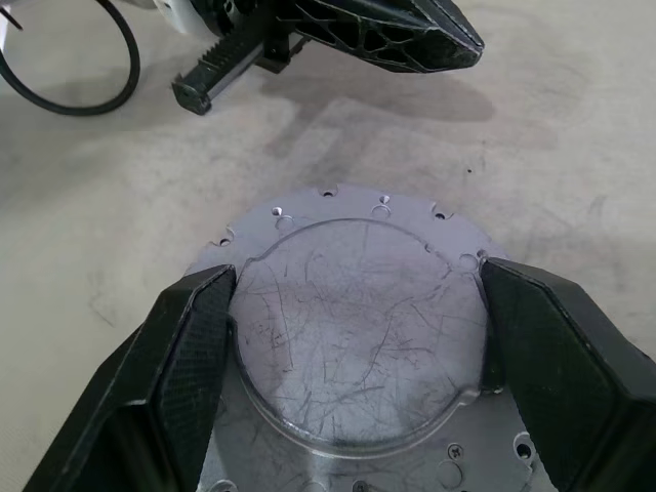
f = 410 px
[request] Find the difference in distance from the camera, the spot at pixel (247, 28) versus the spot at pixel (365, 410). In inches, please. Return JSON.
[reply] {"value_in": 1.6}
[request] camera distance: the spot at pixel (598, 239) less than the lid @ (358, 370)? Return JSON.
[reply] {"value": false}
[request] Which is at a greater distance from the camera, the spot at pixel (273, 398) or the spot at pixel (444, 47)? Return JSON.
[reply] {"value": "spot at pixel (444, 47)"}
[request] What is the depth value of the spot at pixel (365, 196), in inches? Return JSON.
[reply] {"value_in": 4.5}
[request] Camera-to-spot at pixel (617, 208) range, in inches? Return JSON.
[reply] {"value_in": 5.1}
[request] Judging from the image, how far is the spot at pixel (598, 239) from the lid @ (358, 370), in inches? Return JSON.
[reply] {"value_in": 3.6}
